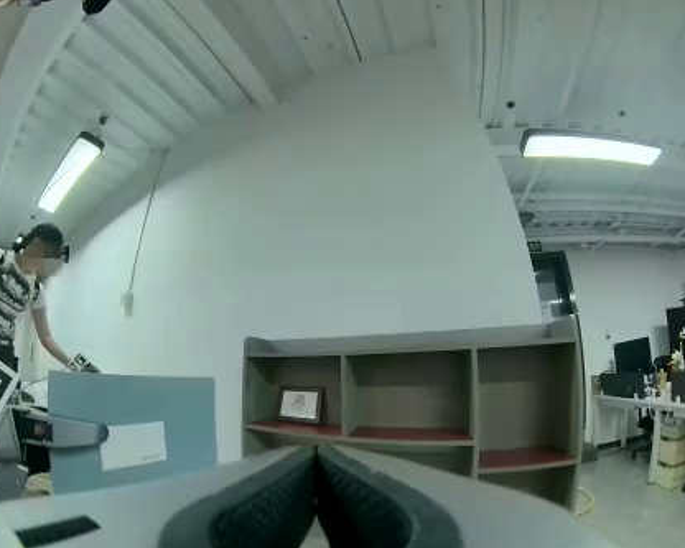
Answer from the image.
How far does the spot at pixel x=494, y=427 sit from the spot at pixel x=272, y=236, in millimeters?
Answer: ~966 mm
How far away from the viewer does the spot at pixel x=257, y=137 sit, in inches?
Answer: ~48.7 in
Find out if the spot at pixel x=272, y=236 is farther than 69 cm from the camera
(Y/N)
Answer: Y
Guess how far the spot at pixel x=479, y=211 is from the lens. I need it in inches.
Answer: ~29.9 in
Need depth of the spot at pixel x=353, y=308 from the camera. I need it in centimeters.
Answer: ~76.2 cm
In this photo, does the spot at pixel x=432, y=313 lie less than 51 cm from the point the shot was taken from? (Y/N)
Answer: N
